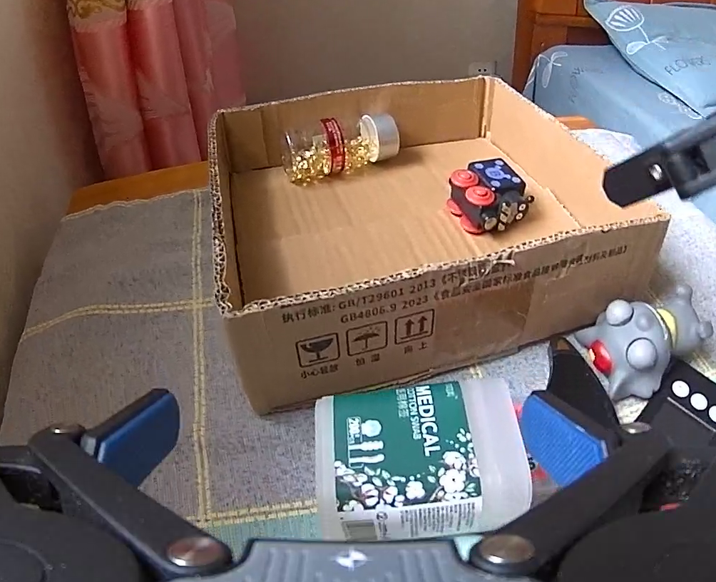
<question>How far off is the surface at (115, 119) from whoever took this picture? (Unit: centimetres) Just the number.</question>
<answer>52.7</answer>
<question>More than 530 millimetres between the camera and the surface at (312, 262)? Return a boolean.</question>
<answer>false</answer>
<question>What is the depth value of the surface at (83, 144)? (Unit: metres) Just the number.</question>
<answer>0.561</answer>
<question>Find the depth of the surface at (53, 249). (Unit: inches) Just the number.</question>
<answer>15.1</answer>
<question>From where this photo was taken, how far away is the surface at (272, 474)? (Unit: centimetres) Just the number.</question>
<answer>24.9</answer>
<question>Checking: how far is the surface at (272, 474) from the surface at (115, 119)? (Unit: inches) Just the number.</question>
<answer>17.9</answer>
